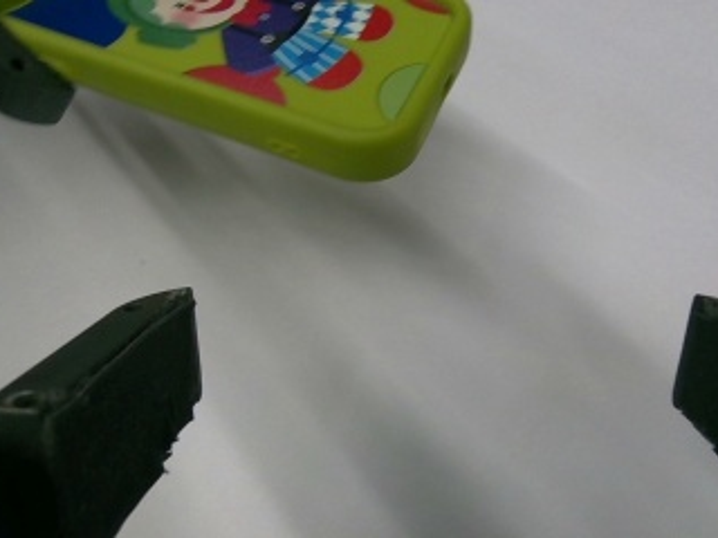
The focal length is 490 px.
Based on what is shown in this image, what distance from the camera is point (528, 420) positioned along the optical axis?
149mm

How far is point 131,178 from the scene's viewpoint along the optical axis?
0.723 feet

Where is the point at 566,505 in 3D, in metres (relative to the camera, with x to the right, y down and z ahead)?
(0.060, 0.068, 0.136)

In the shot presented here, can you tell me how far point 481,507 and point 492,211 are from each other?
10.8 centimetres

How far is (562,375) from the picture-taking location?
15.5cm

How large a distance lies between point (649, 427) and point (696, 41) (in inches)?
8.08

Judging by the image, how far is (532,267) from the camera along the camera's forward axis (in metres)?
0.18

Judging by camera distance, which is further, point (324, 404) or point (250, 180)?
point (250, 180)

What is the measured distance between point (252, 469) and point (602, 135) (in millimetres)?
193

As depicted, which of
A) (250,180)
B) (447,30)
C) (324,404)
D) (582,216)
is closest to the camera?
(447,30)

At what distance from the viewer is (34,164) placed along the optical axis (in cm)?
23.1

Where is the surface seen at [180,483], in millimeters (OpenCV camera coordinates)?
(-54, 65, 151)

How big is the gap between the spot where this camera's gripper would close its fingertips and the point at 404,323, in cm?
6.0

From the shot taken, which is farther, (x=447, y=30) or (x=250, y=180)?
(x=250, y=180)

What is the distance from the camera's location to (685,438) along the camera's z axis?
0.14 meters

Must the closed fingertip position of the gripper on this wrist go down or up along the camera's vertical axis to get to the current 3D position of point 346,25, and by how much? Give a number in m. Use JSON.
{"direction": "up", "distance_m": 0.074}

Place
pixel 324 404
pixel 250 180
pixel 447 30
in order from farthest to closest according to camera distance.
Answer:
pixel 250 180 > pixel 324 404 > pixel 447 30

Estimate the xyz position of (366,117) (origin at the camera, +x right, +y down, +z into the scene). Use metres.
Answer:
(0.002, -0.035, 0.111)

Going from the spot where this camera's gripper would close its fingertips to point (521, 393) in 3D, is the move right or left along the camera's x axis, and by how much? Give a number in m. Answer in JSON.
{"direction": "right", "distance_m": 0.037}

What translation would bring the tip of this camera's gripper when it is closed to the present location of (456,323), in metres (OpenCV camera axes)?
(0.019, 0.011, 0.057)

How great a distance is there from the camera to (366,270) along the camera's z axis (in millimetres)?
183

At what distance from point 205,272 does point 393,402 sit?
88 mm

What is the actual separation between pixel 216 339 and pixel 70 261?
0.244 feet

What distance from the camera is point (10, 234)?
0.21 m

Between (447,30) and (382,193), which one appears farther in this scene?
(382,193)

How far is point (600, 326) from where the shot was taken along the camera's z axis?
0.16 meters

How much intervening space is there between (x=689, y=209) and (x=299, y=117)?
16.1 cm
